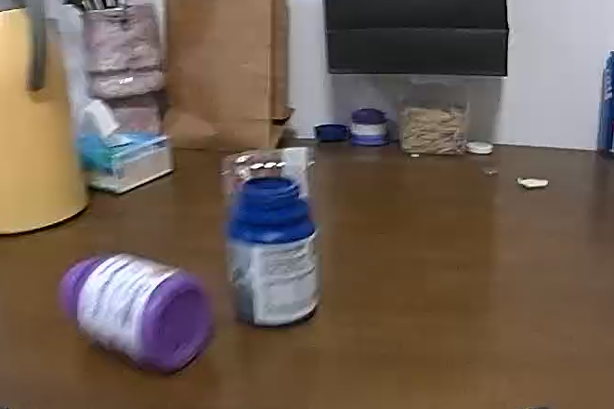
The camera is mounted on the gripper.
If an outpainting tool extended the scene outward past the purple bottle at (x=137, y=311), away from the upright blue bottle at (x=274, y=253), which border would grow, left or right?
A: left B: right
Answer: A
Which direction, left or right as seen by the camera, moves the purple bottle at (x=137, y=311) horizontally farther from the upright blue bottle at (x=274, y=253)?
A: left B: right
Answer: A
